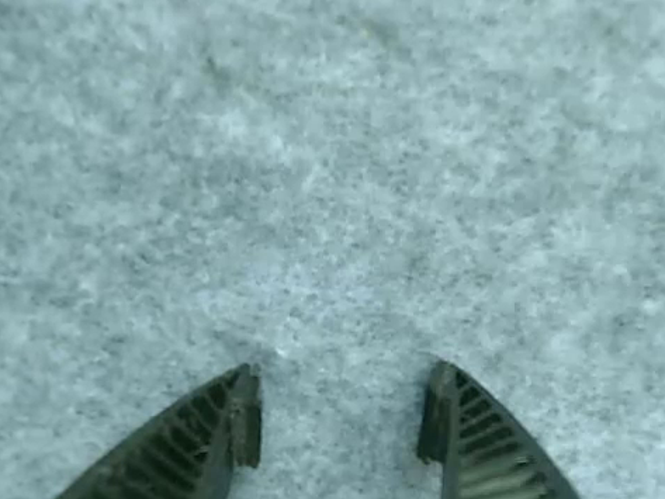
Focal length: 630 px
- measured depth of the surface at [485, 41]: 11.8 centimeters
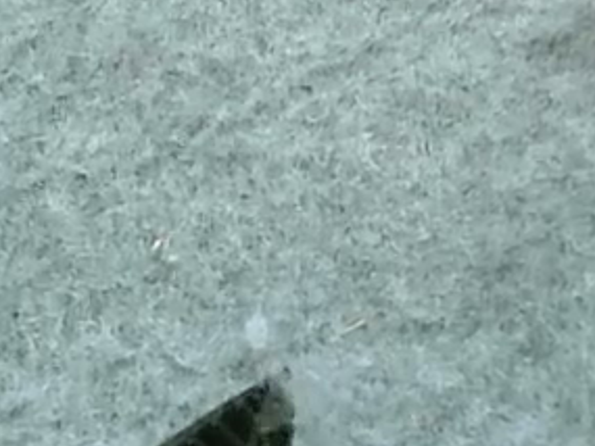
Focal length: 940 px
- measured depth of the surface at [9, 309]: 17.4 centimeters
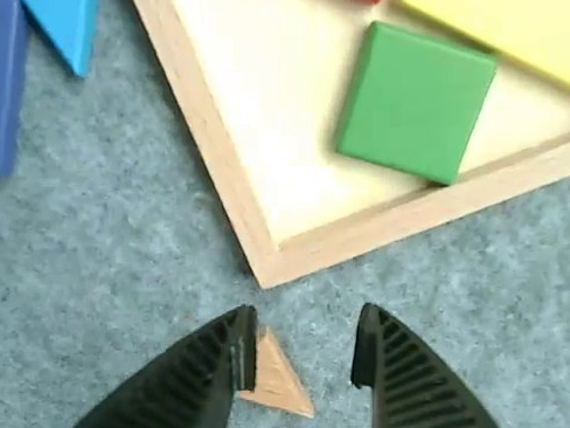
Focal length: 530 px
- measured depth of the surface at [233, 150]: 14.6 centimeters
